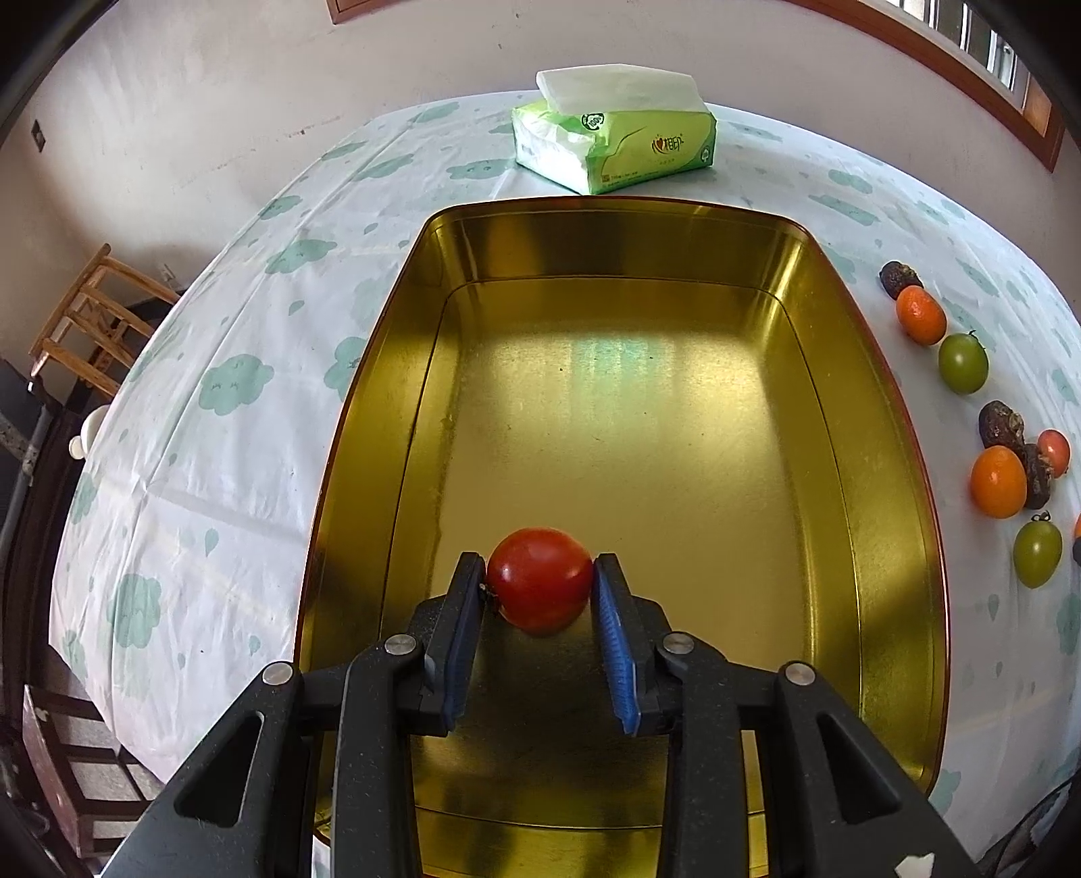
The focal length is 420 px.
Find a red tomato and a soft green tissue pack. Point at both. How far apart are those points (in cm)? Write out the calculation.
Red tomato: pixel (538, 571), depth: about 10.7 cm
Soft green tissue pack: pixel (606, 126), depth: about 20.1 cm
Offset in the image plane: about 24.7 cm
Depth offset = 20.1 - 10.7 = 9.4 cm
Total distance = sqrt(offset in the image plane^2 + depth offset^2) = sqrt(24.7^2 + 9.4^2) = 26.4 cm
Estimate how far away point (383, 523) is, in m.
0.137
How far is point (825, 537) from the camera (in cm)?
13.0
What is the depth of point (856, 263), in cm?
20.0
